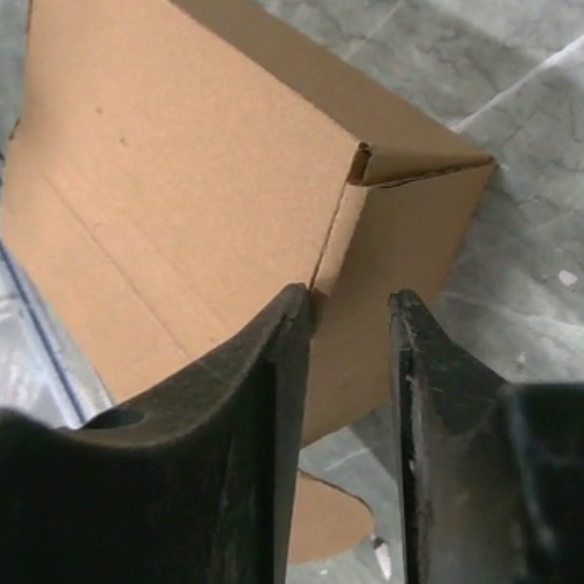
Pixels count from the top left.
1. How much do the fingers need to go left or right to get in line with the box at (205, 161)?
A) left: 4.2 centimeters
B) right: 4.2 centimeters
A
2. how much further forward from fingertips to the box at (205, 161)
A) 9.5 centimeters
B) 5.9 centimeters
C) 3.7 centimeters
C
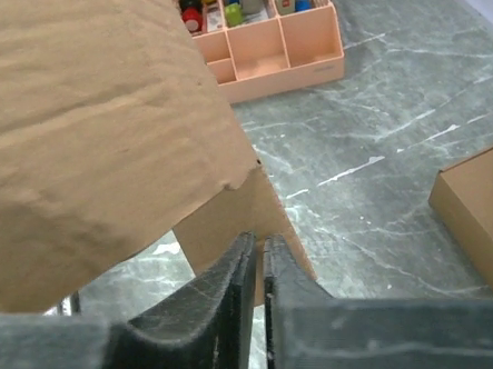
3. How much do the fingers need to go left or right to get in line with the box at (483, 182)?
A) left: 22.9 centimeters
B) right: 22.9 centimeters
B
4. how much further forward from fingertips to the box at (483, 182)
A) 22.8 centimeters
B) 14.4 centimeters
C) 9.1 centimeters
D) 5.7 centimeters
A
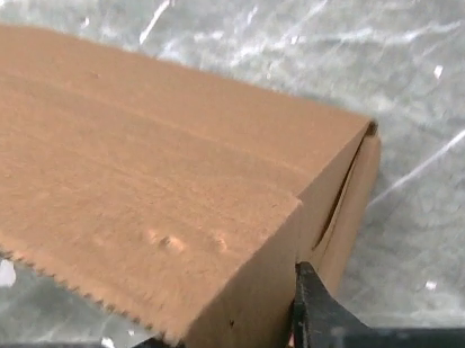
5. How much do the fingers need to go left or right to get in line with the box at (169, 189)?
A) left: 2.9 centimeters
B) right: 2.9 centimeters
A
